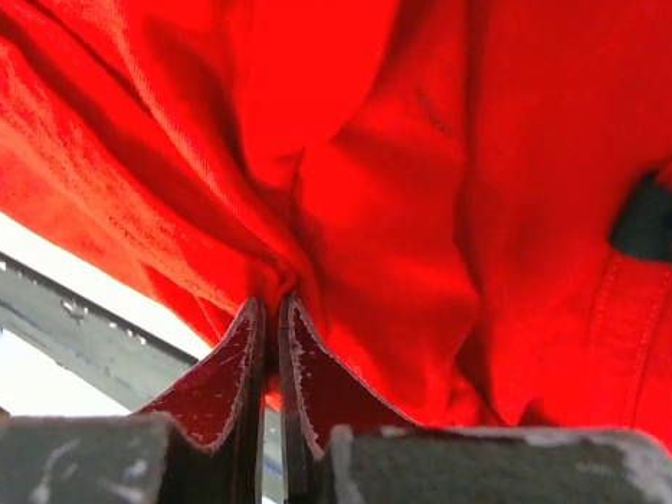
Q: Please report the distance between the lens and the point at x=654, y=422. Measure in cm. Reply in plain English.
A: The depth of the point at x=654, y=422 is 13.0 cm.
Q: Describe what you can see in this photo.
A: Bright red cloth with folds and some stitching fills most of the view, with a small dark patch at the right edge. The gripper's dark fingers reach in from the bottom and seem to be pinching a fold. At the lower left there is a white area crossed by a dark grey, worn-looking strip.
Q: The spot at x=662, y=231 — depth (cm)? Reply in plain English.
A: The estimated depth of the spot at x=662, y=231 from the camera is 9.4 cm.
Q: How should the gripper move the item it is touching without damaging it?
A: Pinch a fold firmly and lift slowly
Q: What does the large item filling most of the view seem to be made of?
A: Soft woven or knitted fabric
